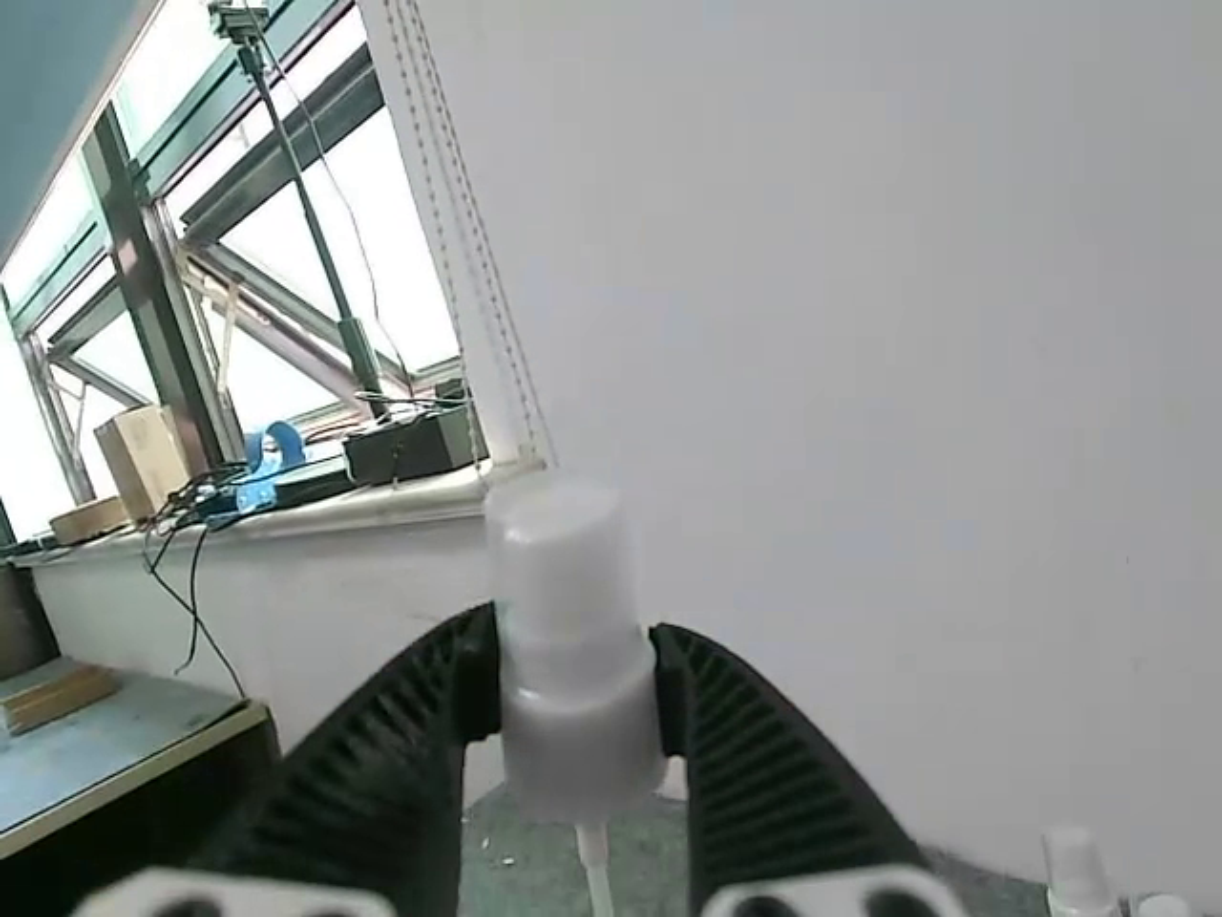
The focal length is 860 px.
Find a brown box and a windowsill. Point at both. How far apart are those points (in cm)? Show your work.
Brown box: pixel (144, 461), depth ≈ 139.6 cm
Windowsill: pixel (384, 501), depth ≈ 85.6 cm
Offset in the image plane ≈ 54.1 cm
Depth offset = 139.6 - 85.6 = 54.0 cm
Total distance = √(offset in the image plane² + depth offset²) = √(54.1² + 54.0²) = 76.4 cm
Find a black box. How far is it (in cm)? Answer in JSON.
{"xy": [411, 449], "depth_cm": 89.1}
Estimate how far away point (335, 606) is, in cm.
102.2
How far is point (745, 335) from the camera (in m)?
0.541
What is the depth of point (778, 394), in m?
0.537
